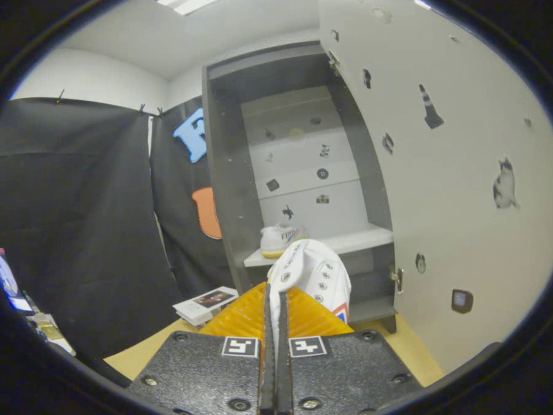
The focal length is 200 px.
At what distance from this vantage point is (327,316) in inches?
3.77

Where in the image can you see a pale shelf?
[357,240]

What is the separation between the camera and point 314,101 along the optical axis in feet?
2.095

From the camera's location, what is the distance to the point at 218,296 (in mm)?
685

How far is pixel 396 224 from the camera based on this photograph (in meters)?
0.337

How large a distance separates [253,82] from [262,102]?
0.151 m

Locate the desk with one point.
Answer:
(149, 353)

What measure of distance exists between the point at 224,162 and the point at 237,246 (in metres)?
0.232

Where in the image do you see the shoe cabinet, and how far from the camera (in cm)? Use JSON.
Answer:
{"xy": [296, 184], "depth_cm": 65.8}

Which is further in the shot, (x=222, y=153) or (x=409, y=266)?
(x=222, y=153)

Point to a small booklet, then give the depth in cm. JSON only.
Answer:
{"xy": [206, 304], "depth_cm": 61.4}

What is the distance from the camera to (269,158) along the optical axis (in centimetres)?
67.4

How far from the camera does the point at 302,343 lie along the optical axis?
0.066 m

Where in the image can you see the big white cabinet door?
(456, 165)

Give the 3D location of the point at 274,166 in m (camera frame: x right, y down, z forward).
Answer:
(-0.007, -0.160, 0.671)

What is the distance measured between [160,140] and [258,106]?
0.738 metres

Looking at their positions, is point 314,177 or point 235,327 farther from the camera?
point 314,177

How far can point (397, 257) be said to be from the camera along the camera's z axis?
34.2cm

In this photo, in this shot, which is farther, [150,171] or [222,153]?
[150,171]

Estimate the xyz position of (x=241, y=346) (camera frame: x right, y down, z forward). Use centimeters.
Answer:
(-1.4, 6.8, 6.2)

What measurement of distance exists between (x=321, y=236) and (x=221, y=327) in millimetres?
589

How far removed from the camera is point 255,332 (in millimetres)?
82
